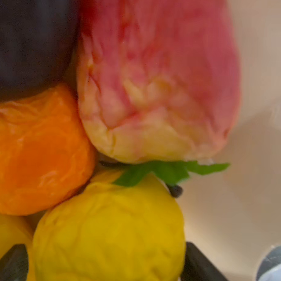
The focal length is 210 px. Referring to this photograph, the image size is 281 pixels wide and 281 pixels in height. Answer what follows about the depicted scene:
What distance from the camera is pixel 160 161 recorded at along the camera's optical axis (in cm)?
7.8

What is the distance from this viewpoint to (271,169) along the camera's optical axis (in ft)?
0.331

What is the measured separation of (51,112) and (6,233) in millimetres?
62

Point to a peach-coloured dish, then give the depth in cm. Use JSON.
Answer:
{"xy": [278, 149], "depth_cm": 9.8}

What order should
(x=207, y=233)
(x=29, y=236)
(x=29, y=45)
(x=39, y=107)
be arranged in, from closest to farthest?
(x=29, y=45)
(x=39, y=107)
(x=29, y=236)
(x=207, y=233)

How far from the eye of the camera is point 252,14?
0.078 metres

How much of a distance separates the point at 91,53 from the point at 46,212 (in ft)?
0.196

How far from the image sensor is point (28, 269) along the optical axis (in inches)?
3.35

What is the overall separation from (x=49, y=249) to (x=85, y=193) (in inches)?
0.86

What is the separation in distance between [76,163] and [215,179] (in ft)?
0.237

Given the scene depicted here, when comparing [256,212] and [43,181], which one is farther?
[256,212]

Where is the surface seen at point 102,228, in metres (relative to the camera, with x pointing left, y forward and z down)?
(0.013, 0.067, 0.027)

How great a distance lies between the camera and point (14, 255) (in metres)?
0.072

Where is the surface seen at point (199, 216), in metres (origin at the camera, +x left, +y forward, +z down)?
(-0.029, 0.117, 0.038)

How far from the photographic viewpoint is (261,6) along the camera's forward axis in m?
0.076

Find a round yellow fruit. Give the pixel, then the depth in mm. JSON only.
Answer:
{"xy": [107, 276], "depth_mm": 64}

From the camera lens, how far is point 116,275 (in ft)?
0.210

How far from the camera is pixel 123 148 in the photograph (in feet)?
0.223

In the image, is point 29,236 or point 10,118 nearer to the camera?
point 10,118
